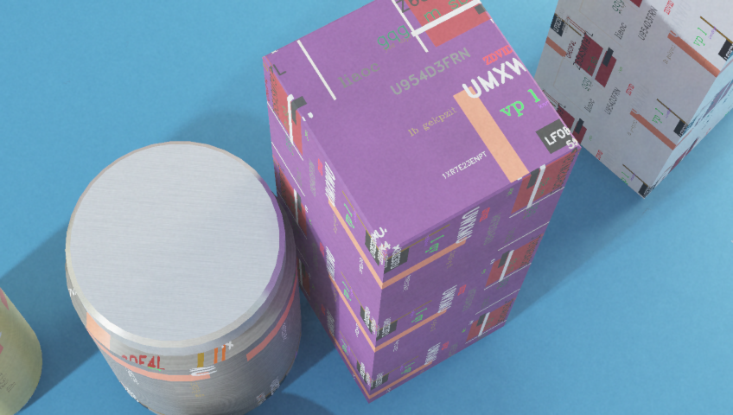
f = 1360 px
Compute the depth of the jar at [187, 278] in camera coordinates. Answer: 472 mm.
Compute the depth of the spot at pixel [303, 295] in camera coordinates. Answer: 596 mm.
Compute the depth of the box at [412, 179] in camera coordinates. Answer: 402 mm.
Compute the depth of the spot at pixel [285, 207] in camera coordinates. Answer: 521 mm.
Compute the depth of the spot at pixel [434, 288] in camera coordinates. Answer: 462 mm.
Compute the depth of the spot at pixel [360, 221] in camera coordinates. Answer: 403 mm.
